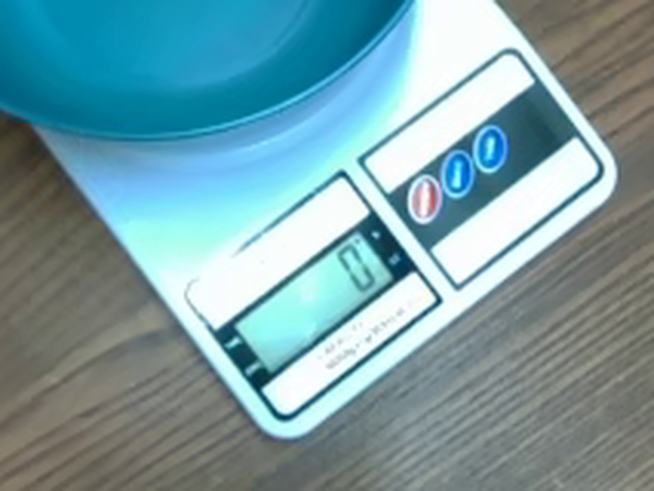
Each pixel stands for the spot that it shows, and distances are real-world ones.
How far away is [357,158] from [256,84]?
0.042 meters

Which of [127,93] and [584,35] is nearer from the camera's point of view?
[127,93]

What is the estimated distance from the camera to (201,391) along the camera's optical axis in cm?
34.6

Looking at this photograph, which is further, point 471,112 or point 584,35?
point 584,35

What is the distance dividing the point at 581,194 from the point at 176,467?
169 millimetres

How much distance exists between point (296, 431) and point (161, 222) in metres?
0.083

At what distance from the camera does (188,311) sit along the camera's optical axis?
1.089 feet

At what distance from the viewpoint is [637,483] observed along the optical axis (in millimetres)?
343

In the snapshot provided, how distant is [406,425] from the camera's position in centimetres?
34.5

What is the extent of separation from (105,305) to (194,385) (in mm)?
42

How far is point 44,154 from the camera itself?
1.187 ft

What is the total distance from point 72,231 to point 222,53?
0.084 meters

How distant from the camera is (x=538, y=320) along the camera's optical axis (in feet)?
1.157

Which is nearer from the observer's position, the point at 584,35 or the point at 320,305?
the point at 320,305

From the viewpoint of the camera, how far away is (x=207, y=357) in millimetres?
331

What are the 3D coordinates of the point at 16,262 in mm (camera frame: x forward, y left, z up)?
(354, 110, -6)

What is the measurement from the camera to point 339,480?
0.341m

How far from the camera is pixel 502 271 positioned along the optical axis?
0.342 meters

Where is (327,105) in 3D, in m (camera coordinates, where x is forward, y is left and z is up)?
(0.341, 0.000, 0.047)

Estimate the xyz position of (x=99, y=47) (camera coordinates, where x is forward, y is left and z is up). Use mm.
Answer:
(332, 75, 65)

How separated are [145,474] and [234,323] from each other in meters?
0.062
